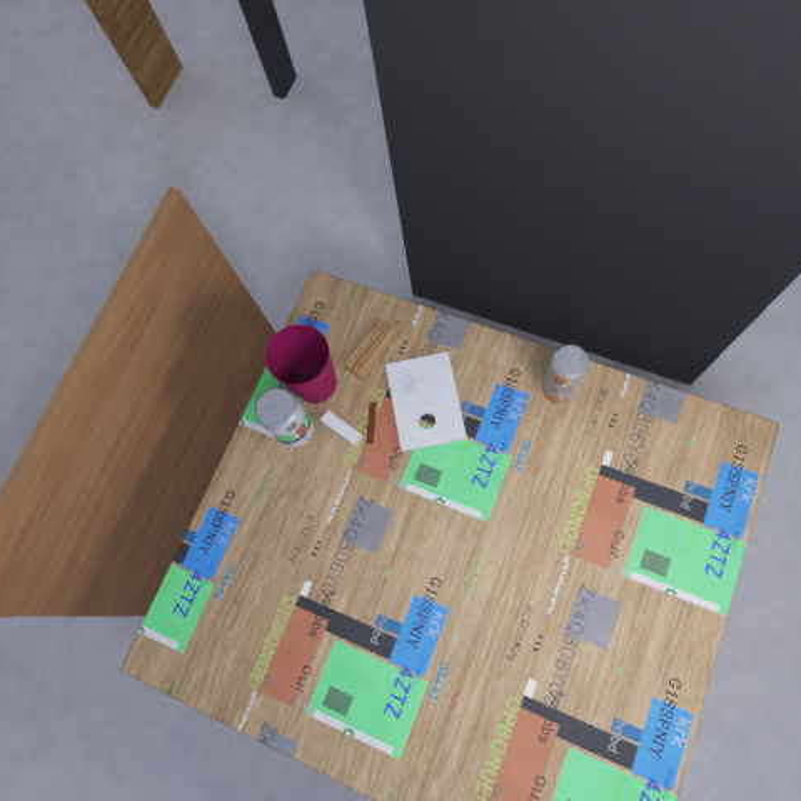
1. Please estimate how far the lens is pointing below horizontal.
72 degrees
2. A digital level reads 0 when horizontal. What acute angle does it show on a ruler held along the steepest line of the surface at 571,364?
1 degree
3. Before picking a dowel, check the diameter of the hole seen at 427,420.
0.029 meters
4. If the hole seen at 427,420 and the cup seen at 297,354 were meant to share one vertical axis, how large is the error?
0.201 meters
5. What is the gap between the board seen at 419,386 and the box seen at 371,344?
0.018 meters
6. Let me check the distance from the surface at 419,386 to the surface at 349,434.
0.141 meters
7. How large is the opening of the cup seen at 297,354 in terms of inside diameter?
0.096 meters
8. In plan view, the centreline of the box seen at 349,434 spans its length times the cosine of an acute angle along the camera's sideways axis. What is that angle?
37 degrees
